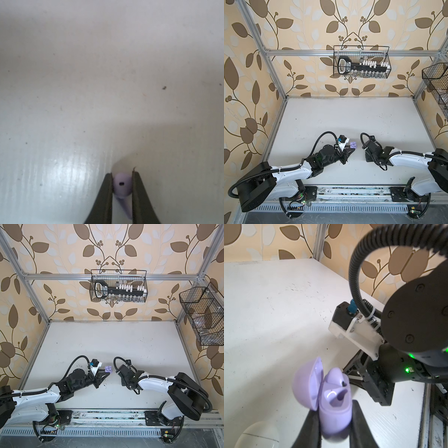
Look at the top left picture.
The lilac earbud at x=121, y=184 appears at a camera distance of 9.2 centimeters.
